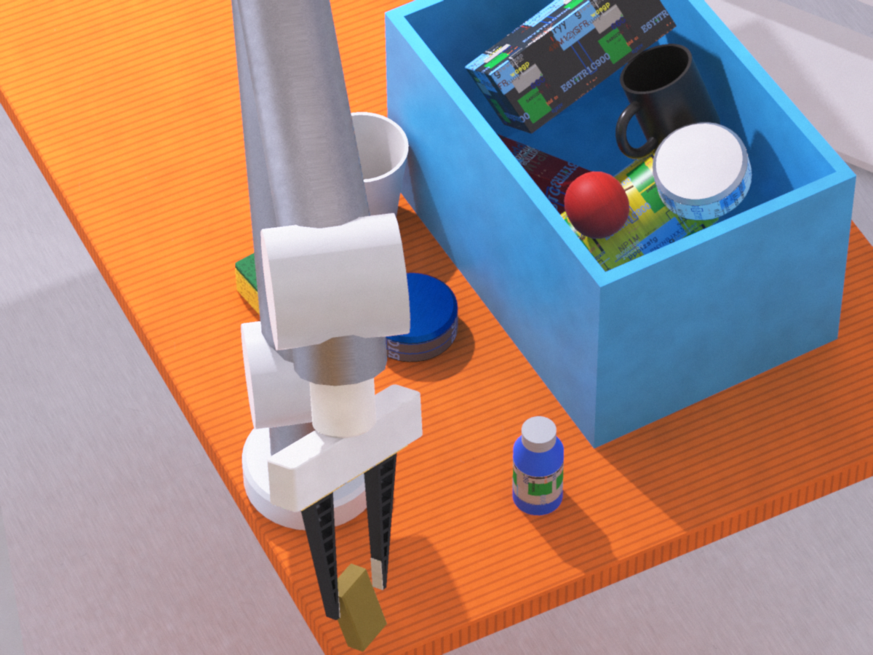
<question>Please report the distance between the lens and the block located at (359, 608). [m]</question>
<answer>around 2.90 m</answer>
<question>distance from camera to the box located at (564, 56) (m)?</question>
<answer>around 3.31 m</answer>
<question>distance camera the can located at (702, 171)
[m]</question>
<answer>around 3.26 m</answer>
